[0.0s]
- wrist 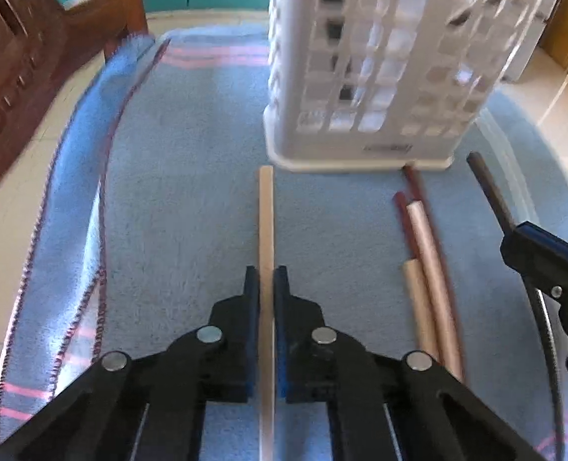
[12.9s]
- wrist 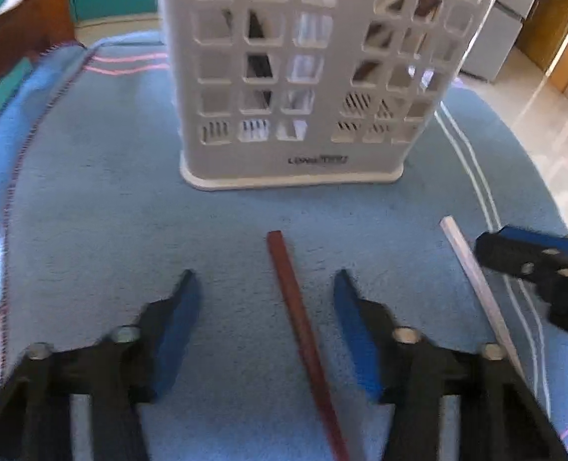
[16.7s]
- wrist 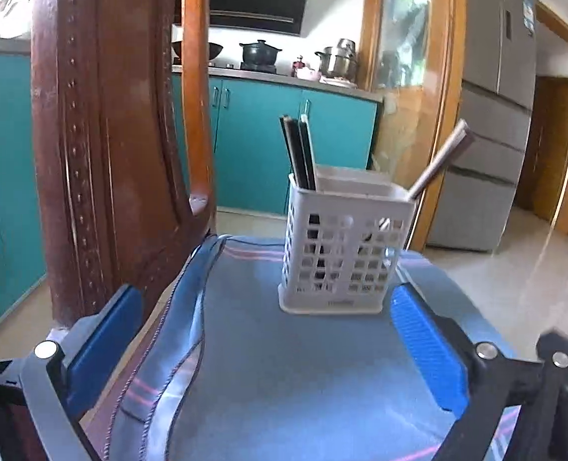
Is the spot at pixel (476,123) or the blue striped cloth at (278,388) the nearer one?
blue striped cloth at (278,388)
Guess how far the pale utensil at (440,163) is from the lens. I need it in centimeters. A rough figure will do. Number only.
28
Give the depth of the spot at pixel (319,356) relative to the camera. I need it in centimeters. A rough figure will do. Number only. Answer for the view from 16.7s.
27
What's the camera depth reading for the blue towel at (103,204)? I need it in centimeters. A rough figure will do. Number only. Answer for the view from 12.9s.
12
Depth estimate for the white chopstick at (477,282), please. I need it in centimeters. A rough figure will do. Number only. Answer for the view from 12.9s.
13
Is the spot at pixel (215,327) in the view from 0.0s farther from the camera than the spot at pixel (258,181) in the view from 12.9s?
no
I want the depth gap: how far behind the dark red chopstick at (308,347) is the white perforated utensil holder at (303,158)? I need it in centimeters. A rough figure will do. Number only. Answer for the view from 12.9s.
3
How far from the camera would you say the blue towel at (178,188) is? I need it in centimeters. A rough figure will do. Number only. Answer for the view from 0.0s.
16
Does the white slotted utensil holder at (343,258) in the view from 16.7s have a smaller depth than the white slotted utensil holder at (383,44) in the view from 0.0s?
no
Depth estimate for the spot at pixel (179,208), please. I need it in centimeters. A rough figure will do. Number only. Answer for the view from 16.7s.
28
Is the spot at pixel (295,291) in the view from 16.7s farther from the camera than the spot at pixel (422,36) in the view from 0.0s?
yes
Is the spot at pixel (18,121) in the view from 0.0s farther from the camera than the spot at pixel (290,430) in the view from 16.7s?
no
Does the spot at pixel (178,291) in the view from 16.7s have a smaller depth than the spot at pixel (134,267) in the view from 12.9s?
no
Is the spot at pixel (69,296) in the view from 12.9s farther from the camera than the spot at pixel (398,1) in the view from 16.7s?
no
